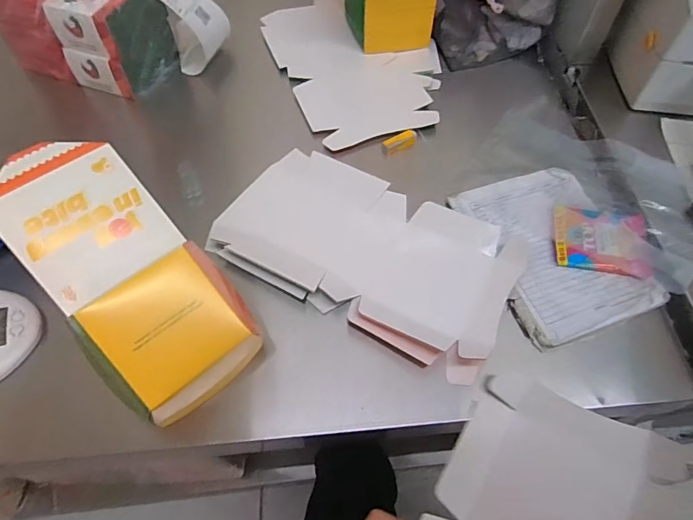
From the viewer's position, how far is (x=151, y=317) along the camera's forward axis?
35.0 centimetres

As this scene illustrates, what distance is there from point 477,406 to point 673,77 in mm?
484

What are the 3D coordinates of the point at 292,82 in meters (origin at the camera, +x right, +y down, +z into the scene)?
(-0.077, -0.264, 0.684)

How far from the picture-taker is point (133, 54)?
23.91 inches

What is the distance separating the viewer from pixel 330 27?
0.728 m

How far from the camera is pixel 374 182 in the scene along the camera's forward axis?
541 mm

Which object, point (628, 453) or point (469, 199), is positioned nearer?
point (628, 453)

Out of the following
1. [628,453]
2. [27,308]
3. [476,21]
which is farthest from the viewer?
[476,21]

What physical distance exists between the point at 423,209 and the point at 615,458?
1.005 ft

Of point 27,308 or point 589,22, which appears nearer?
point 27,308

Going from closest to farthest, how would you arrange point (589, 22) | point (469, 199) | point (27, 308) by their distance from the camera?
point (27, 308) < point (469, 199) < point (589, 22)

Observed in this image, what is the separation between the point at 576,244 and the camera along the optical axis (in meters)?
0.495

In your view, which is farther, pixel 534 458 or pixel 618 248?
pixel 618 248

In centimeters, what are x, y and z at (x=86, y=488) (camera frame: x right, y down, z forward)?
(-50.5, 44.9, 93.6)

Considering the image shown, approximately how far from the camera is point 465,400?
41.8 centimetres

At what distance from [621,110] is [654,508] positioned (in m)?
0.985

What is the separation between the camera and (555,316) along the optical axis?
45.1 cm

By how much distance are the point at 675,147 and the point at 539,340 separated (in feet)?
1.159

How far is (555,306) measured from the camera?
45.8 cm

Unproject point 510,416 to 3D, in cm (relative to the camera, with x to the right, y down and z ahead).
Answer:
(15.1, 14.3, 40.2)

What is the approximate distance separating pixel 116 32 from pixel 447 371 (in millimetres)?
553

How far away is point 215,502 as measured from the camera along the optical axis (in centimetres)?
108.0

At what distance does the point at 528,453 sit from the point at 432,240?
23.8 centimetres
